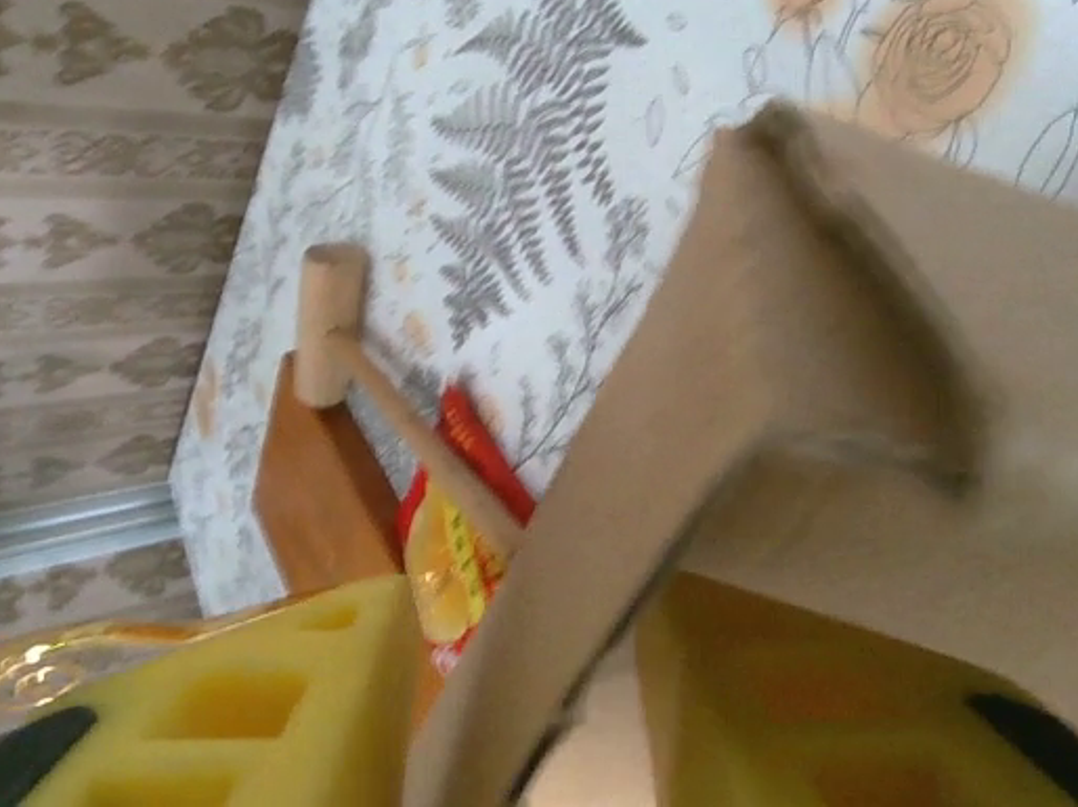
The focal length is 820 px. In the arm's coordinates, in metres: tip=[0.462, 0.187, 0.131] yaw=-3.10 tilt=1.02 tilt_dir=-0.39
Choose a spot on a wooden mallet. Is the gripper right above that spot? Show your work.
Wooden mallet: at (332, 361)
Going straight down, the gripper lands at: (1011, 454)
Gap right in the picture ≈ -0.280 m
Gap up in the picture ≈ -0.010 m, after correcting for the viewing angle (in raw pixels, the point is above the landing spot)
Picture right, in the arm's axes = (cos(yaw), sin(yaw)) = (cos(-3.10), sin(-3.10)) = (-0.999, -0.042)
Picture up, in the arm's axes = (-sin(yaw), cos(yaw)) = (0.042, -0.999)
Move = gap right * picture right + gap up * picture up = -0.280 * (-0.999, -0.042) + (-0.010) * (0.042, -0.999) = (0.279, 0.022) m
New position = tip + move = (0.462, 0.187) + (0.279, 0.022) = (0.741, 0.209) m
Distance to move = sqrt(0.279^2 + 0.022^2) = 0.280 m
Lined up (within 0.02 m)? 0.280 >= 0.02, so no
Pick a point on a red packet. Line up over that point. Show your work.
Red packet: at (454, 571)
Going straight down, the gripper lands at: (1011, 454)
Gap right in the picture ≈ -0.168 m
Gap up in the picture ≈ -0.071 m
Picture right, in the arm's axes = (cos(yaw), sin(yaw)) = (cos(-3.10), sin(-3.10)) = (-0.999, -0.042)
Picture up, in the arm's axes = (-sin(yaw), cos(yaw)) = (0.042, -0.999)
Move = gap right * picture right + gap up * picture up = -0.168 * (-0.999, -0.042) + (-0.071) * (0.042, -0.999) = (0.165, 0.078) m
New position = tip + move = (0.462, 0.187) + (0.165, 0.078) = (0.627, 0.265) m
Distance to move = sqrt(0.165^2 + 0.078^2) = 0.183 m
Lined up to begin with (within 0.02 m)? 0.183 >= 0.02, so no
